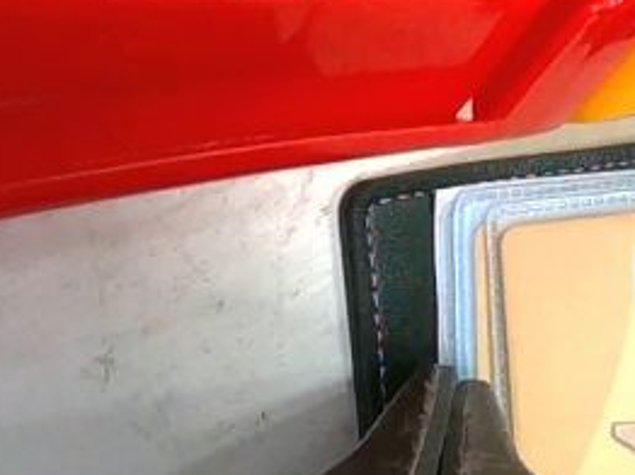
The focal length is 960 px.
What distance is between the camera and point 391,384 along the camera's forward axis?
0.474 feet

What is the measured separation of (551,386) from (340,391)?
0.116 ft

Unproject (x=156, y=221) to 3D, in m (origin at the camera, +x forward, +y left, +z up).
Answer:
(0.124, 0.019, 0.002)

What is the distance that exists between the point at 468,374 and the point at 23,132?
0.091 metres

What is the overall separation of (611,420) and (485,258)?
0.036 metres

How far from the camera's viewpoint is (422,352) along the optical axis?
14.8 cm

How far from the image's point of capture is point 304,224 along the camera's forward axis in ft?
0.448

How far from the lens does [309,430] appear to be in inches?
5.53

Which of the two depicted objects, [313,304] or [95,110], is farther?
[313,304]

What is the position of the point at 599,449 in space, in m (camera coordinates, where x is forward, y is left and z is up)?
(0.153, -0.047, -0.035)

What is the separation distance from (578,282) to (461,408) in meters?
0.038

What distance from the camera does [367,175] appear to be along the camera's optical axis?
0.141m

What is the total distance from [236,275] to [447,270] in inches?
1.38

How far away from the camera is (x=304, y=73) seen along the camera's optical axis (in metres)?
0.086

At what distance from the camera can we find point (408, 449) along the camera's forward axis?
0.107 meters

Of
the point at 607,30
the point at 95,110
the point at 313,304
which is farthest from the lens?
the point at 313,304

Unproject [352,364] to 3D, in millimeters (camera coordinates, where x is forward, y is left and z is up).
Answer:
(144, -6, -19)

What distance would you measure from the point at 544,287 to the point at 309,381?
0.134ft

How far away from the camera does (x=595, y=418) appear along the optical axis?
153 mm

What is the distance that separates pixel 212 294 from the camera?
0.129m

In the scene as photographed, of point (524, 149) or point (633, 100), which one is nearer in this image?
point (633, 100)

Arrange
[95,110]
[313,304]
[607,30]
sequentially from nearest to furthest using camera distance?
[95,110] → [607,30] → [313,304]
